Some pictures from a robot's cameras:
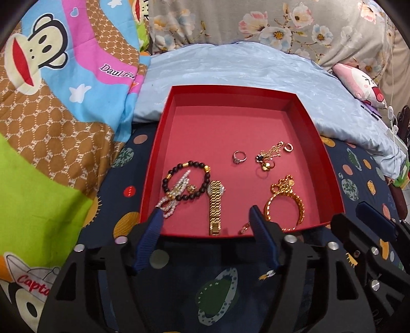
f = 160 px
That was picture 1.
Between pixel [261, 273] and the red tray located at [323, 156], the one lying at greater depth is the red tray located at [323, 156].
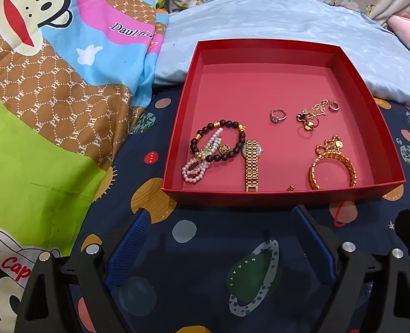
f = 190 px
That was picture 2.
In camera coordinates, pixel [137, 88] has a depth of 291 mm.
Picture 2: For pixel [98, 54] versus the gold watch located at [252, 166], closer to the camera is the gold watch located at [252, 166].
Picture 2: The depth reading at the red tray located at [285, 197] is 151 mm.
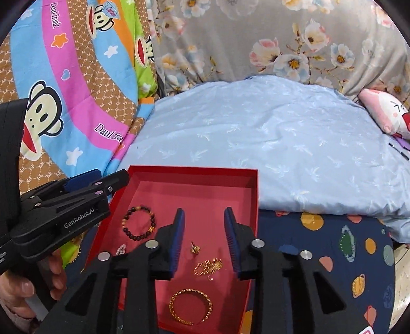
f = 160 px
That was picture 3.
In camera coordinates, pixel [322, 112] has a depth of 531 mm.
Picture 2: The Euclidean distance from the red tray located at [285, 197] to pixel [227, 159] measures 83 mm.
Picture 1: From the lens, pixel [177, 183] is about 194 mm away.
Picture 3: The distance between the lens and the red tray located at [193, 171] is 273 mm.
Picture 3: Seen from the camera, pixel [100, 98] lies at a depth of 460 mm.
